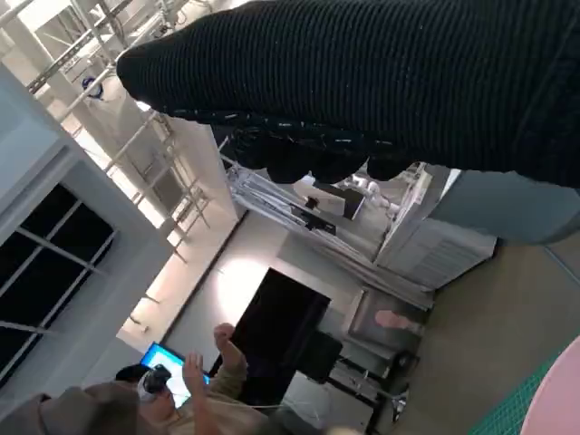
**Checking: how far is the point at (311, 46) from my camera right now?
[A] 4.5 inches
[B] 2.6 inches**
[B] 2.6 inches

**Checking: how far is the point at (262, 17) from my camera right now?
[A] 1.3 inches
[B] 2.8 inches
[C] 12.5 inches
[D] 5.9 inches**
[B] 2.8 inches

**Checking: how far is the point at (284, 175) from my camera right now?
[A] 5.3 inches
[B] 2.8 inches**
[A] 5.3 inches

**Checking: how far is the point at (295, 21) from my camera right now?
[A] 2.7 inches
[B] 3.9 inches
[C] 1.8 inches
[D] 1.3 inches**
[A] 2.7 inches

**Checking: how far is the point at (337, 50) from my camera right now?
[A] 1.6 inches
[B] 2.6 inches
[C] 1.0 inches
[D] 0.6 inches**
[B] 2.6 inches

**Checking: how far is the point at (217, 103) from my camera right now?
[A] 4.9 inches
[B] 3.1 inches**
[B] 3.1 inches

